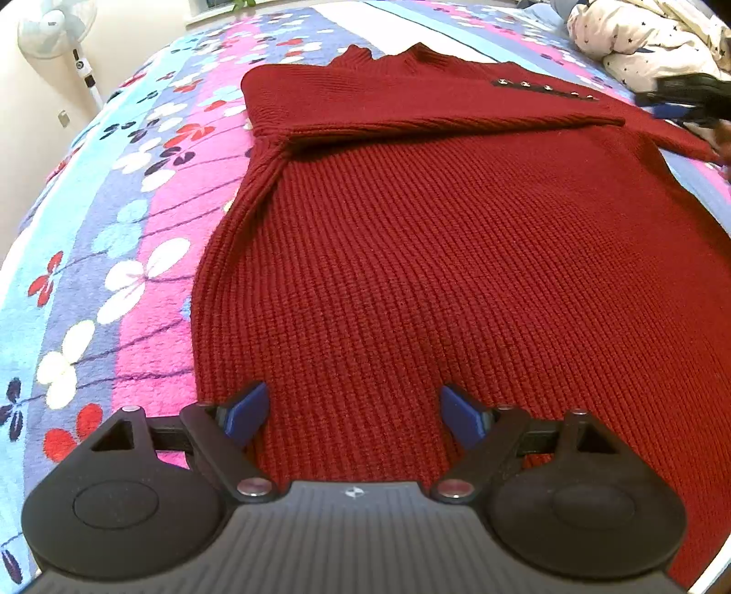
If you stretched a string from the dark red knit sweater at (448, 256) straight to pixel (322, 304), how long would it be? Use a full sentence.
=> Measured in 3D, the distance from the dark red knit sweater at (448, 256) to pixel (322, 304) is 3.0 in.
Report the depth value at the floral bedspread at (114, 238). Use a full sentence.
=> The distance from the camera to the floral bedspread at (114, 238) is 9.5 in.
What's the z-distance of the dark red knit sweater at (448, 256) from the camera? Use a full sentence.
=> The depth at the dark red knit sweater at (448, 256) is 7.5 in.
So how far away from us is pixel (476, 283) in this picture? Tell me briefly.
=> The distance between the lens and pixel (476, 283) is 7.1 in.
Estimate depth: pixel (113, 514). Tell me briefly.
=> The distance from the camera to pixel (113, 514) is 1.6 in.
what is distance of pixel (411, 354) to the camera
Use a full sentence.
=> From where the picture was taken, pixel (411, 354) is about 6.3 in away.
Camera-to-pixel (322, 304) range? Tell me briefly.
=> Pixel (322, 304) appears at a camera distance of 7.0 in.
